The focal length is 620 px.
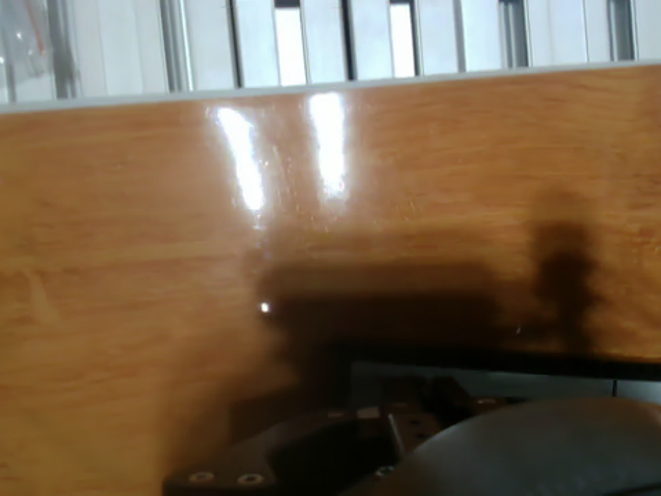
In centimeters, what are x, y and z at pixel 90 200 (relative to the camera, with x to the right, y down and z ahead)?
(-9.7, -1.9, 24.9)

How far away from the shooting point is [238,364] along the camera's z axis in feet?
0.837

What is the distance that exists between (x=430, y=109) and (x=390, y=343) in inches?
3.86

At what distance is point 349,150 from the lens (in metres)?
0.256

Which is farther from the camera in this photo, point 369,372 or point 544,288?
point 544,288

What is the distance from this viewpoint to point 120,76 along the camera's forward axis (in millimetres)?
250

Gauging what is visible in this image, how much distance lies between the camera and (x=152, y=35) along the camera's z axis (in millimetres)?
251

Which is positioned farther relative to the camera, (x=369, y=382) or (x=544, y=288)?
(x=544, y=288)

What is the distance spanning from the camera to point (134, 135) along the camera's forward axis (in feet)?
0.820

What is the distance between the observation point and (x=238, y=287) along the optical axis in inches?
10.01

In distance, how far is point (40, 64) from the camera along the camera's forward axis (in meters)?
0.248

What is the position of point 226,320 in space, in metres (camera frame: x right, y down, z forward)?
(-0.043, 0.030, 0.254)

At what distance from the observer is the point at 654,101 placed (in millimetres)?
264

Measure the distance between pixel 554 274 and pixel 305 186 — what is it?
11.0 cm

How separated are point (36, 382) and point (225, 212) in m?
0.102

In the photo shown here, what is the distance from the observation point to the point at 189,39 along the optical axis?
0.252 m

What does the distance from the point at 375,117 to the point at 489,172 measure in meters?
0.053

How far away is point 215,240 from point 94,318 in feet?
0.191

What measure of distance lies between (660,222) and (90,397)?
0.247 m

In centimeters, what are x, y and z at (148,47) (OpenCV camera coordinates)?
(-7.4, -8.1, 25.1)
